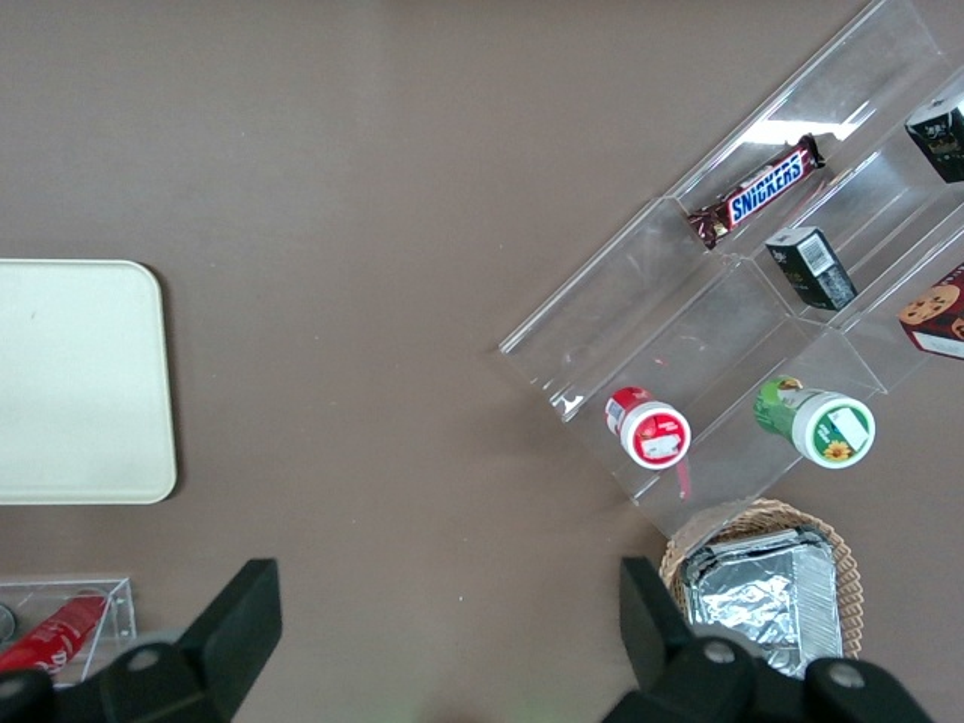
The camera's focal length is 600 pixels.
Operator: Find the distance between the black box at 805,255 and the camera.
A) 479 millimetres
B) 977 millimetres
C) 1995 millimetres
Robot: A)
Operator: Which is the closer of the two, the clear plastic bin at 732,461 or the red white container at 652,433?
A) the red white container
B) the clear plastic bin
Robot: A)
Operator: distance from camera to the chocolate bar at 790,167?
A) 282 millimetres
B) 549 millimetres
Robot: B)
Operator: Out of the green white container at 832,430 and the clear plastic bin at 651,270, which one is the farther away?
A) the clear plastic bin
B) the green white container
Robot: A)
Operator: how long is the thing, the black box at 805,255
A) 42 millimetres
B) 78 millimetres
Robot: B)
